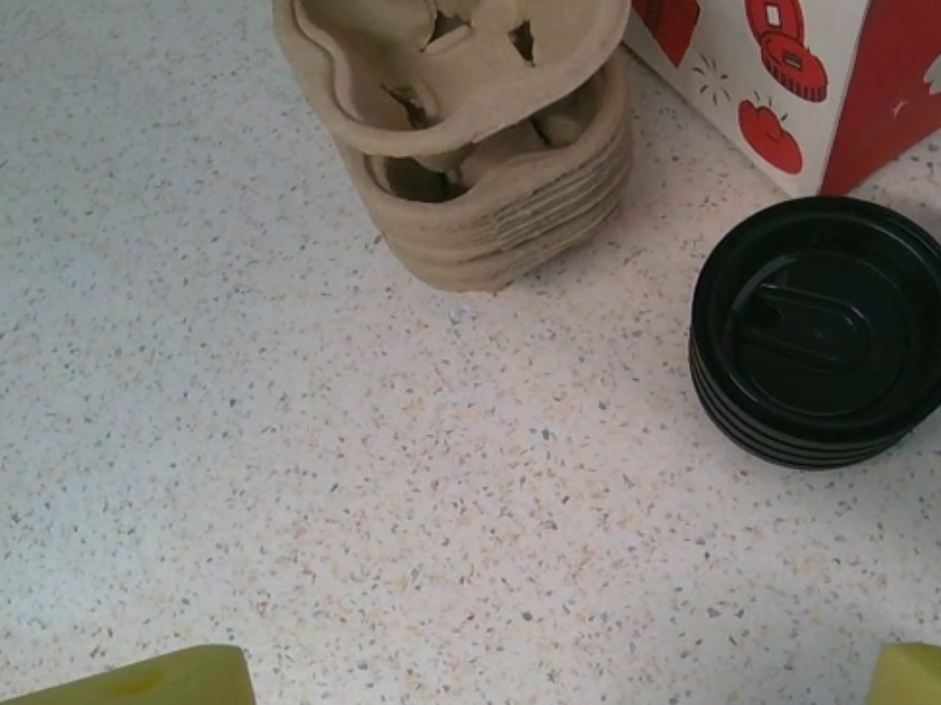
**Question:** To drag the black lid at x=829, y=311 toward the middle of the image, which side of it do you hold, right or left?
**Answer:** Left.

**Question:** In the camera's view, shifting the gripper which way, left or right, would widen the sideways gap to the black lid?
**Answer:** Left.

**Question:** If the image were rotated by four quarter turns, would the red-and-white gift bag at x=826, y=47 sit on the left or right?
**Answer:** Right.

